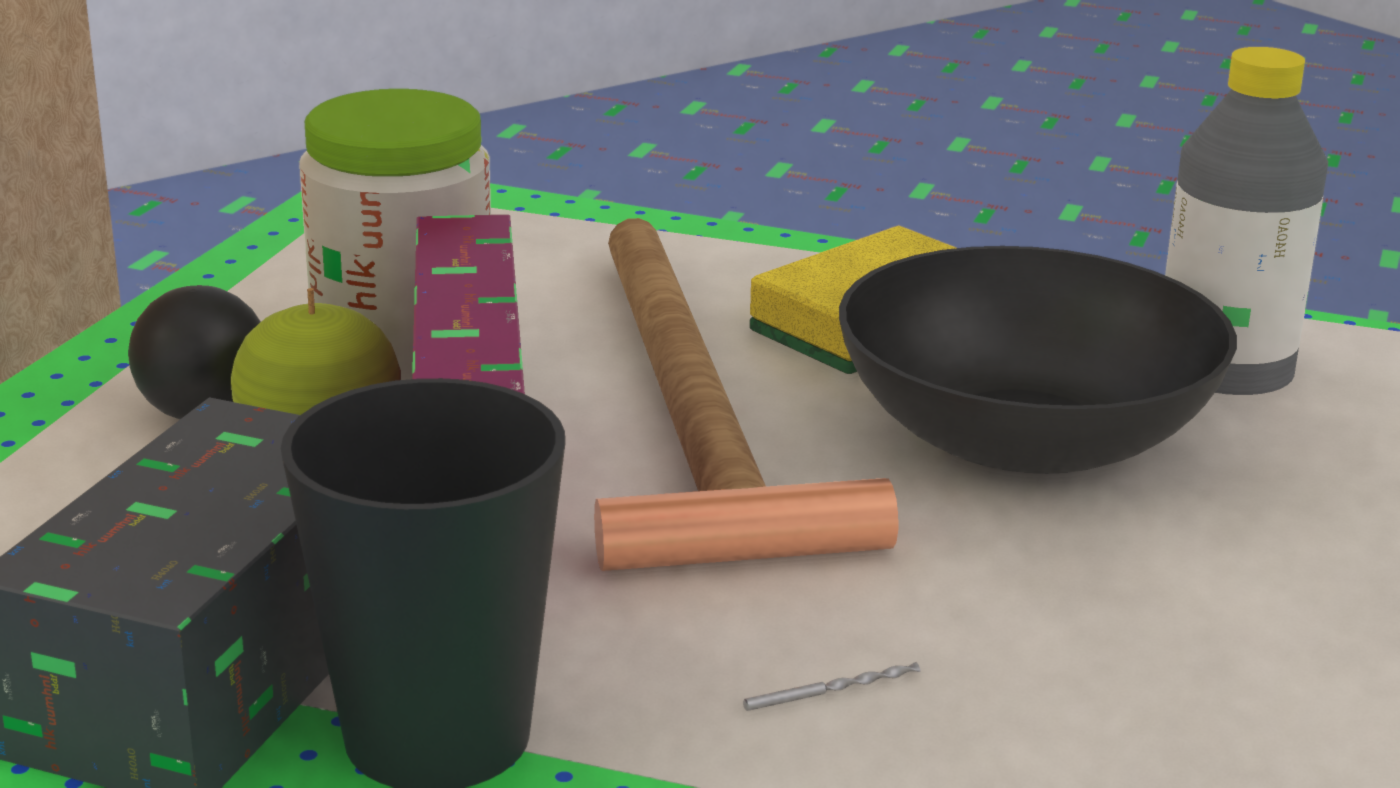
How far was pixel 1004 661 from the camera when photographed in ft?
2.376

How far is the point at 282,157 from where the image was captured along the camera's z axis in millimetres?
3774

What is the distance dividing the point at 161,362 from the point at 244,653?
22.5cm

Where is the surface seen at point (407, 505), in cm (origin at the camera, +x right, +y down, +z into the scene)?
(-8.3, 3.2, 59.5)

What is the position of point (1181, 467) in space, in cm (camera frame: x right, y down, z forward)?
(19.6, 3.0, 85.5)

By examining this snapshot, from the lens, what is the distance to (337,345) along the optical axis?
81.3cm

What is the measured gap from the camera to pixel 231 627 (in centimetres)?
64.0

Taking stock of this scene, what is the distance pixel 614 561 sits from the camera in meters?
0.762

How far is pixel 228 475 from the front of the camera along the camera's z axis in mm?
695

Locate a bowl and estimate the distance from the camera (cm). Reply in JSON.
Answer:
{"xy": [1035, 354], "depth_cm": 92.1}

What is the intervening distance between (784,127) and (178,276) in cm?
302.1

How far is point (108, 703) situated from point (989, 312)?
0.444 m

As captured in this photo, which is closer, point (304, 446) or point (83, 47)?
point (304, 446)

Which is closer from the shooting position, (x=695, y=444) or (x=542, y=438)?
(x=542, y=438)

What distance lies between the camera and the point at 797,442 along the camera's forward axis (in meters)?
0.868

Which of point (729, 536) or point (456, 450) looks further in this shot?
point (729, 536)

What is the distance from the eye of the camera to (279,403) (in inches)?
31.82

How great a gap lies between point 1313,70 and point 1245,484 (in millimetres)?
3737
